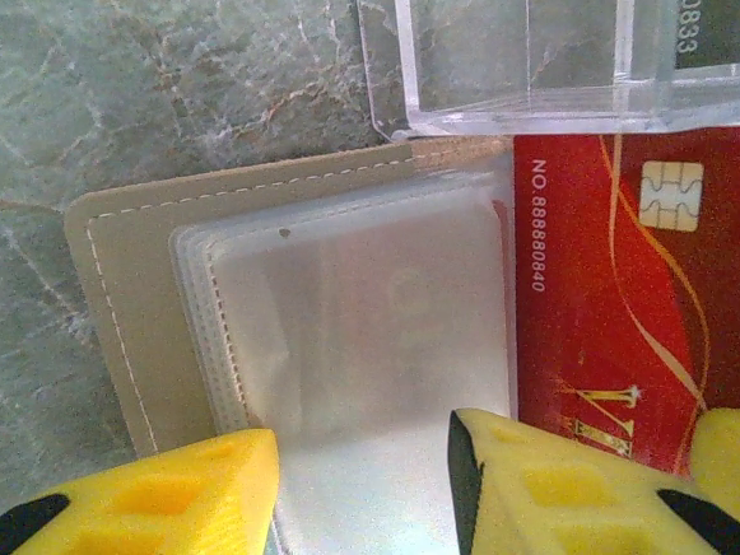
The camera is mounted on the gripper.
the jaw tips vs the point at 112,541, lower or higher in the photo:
Higher.
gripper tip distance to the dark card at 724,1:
9.6 centimeters.
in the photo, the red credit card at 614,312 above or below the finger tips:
Above.
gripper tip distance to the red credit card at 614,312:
5.2 centimeters.
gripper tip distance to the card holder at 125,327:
4.7 centimeters.
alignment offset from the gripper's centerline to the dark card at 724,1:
5.8 centimeters right / 7.3 centimeters up.
